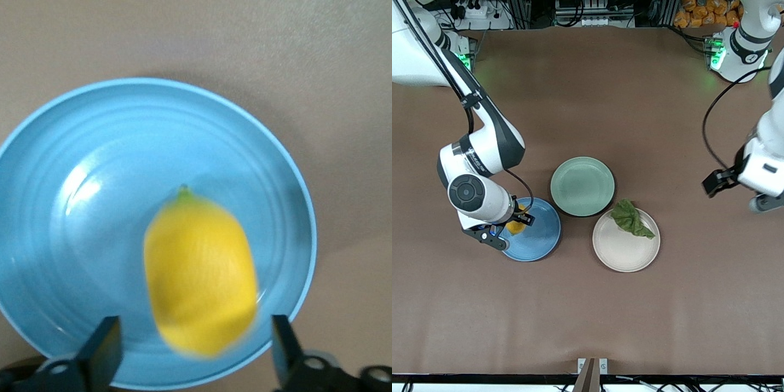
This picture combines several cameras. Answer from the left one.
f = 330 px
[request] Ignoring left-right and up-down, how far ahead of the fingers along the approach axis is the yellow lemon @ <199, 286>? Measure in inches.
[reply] 0.7 inches
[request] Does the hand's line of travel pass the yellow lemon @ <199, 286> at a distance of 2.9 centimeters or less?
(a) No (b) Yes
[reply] b
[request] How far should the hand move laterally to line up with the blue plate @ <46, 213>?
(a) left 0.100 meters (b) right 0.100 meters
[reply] a
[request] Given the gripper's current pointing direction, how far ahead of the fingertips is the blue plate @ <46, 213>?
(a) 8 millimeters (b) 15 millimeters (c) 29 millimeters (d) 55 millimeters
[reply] d
